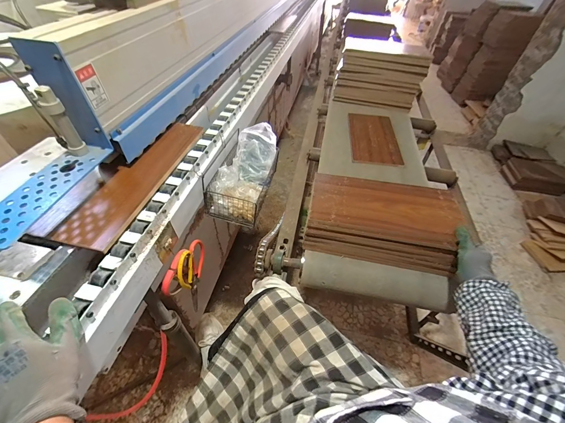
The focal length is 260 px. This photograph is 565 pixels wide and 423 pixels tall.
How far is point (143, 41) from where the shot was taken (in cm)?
52.1

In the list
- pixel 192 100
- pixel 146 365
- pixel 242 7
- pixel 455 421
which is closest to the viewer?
pixel 455 421

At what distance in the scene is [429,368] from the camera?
47.11 inches

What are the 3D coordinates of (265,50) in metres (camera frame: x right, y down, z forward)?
(-0.085, -0.804, 1.283)

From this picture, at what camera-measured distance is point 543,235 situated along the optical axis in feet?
5.731

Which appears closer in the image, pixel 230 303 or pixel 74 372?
pixel 74 372

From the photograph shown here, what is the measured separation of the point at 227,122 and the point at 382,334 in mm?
1207

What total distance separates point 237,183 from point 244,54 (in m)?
0.711

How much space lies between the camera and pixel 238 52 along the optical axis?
40.90 inches

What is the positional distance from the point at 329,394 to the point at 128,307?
361mm

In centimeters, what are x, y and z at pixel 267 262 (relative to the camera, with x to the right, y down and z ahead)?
(-4.2, 14.2, 72.1)

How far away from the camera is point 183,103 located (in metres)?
0.690

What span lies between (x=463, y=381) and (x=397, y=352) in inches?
44.45

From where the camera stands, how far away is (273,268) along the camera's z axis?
0.728m

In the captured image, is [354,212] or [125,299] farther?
[354,212]

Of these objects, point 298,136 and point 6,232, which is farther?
point 298,136

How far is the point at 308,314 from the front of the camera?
523 millimetres

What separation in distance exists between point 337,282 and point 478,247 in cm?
33.2

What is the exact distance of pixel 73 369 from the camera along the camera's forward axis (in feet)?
0.969

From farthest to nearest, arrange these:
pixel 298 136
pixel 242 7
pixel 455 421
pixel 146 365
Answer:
1. pixel 298 136
2. pixel 146 365
3. pixel 242 7
4. pixel 455 421

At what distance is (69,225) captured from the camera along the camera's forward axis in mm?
451

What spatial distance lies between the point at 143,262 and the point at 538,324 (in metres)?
2.010

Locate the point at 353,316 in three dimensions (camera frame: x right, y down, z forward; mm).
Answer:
(366, 538, 1317)
